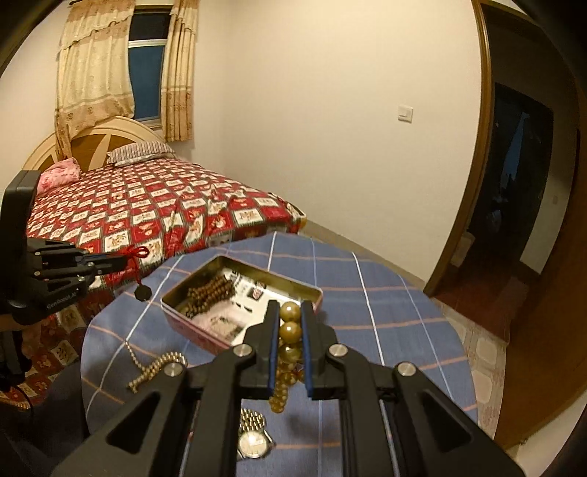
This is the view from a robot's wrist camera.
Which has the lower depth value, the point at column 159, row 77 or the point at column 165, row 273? Looks like the point at column 165, row 273.
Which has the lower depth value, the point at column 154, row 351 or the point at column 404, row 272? Looks like the point at column 154, row 351.
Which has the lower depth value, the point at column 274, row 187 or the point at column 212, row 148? Looks like the point at column 274, row 187.
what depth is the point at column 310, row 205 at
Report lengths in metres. Close to 1.78 metres.
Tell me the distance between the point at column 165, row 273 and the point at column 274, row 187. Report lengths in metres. About 1.75 metres apart.
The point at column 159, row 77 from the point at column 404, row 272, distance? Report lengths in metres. Best guess: 2.86 metres.
